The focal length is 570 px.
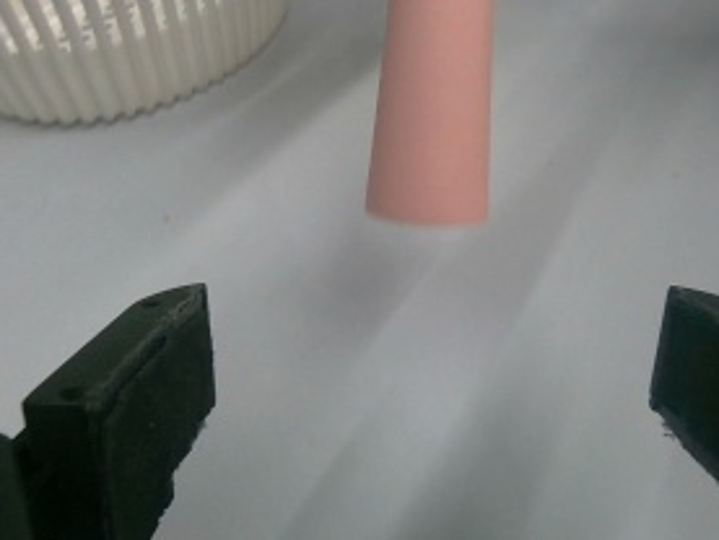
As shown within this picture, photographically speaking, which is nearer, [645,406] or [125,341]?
[125,341]

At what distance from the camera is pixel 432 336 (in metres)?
0.164

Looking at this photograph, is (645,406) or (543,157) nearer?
(645,406)

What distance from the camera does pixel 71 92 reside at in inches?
7.87

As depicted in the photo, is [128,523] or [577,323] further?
[577,323]

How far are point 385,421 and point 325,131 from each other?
0.390 feet

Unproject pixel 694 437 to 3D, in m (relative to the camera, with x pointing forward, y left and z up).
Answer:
(0.083, -0.051, -0.026)

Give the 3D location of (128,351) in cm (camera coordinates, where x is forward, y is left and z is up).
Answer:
(7.4, 3.0, -1.1)

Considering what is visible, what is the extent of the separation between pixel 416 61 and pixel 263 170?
9.6 centimetres

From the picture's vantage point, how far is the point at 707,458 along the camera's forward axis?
0.081m

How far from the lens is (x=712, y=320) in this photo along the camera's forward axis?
0.261 feet

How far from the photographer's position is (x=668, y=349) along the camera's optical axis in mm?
88

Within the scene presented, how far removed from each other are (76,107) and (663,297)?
0.691 ft

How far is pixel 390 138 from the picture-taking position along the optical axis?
4.92 inches

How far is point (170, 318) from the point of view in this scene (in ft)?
0.275

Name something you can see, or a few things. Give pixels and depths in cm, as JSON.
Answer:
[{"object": "hairbrush", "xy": [432, 112], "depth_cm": 12.1}, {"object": "basket", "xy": [79, 37], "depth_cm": 18.4}]

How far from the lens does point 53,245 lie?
18.1cm

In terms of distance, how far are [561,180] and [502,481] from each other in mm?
116
